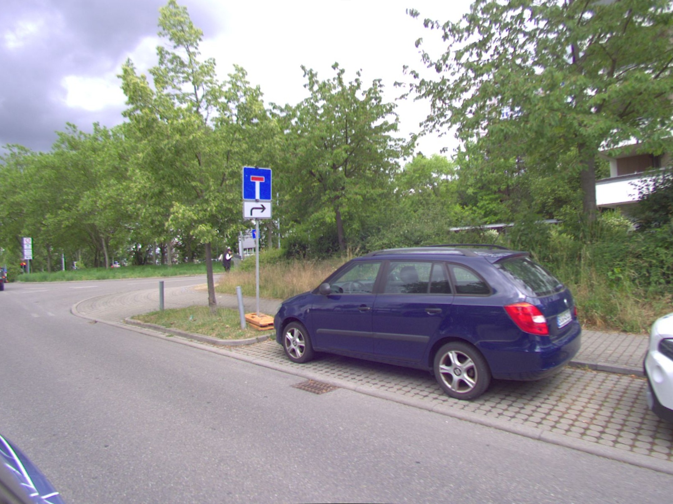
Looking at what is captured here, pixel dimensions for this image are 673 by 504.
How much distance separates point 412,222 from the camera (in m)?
13.2

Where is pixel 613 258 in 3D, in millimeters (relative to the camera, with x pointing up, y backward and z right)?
(-111, -7282, 4912)

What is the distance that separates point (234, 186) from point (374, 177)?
7545 mm

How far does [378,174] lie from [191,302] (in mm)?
7129

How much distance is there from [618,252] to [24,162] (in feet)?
174

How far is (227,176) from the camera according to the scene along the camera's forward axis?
8737 millimetres

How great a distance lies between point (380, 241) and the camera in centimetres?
1162

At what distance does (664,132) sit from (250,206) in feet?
21.5

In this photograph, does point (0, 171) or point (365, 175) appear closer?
point (365, 175)

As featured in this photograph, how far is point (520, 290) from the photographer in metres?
3.97

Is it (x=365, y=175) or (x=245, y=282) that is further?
(x=245, y=282)

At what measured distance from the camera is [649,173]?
26.2 ft

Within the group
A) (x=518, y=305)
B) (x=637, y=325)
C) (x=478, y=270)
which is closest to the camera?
(x=518, y=305)

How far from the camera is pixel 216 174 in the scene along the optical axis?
892 centimetres

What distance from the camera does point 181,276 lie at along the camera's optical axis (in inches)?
1314

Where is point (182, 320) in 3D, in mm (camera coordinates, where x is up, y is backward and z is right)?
(-1478, -9383, -3395)

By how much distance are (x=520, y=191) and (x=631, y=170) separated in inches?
1328

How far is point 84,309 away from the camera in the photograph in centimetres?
1349

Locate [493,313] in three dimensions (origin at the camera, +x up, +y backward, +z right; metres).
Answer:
(-0.57, -3.92, 1.48)

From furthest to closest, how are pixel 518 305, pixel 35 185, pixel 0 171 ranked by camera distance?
pixel 0 171, pixel 35 185, pixel 518 305

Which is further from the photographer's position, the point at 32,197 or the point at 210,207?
the point at 32,197

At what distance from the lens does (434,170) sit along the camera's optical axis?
5225cm

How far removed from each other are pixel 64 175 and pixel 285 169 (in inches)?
1382
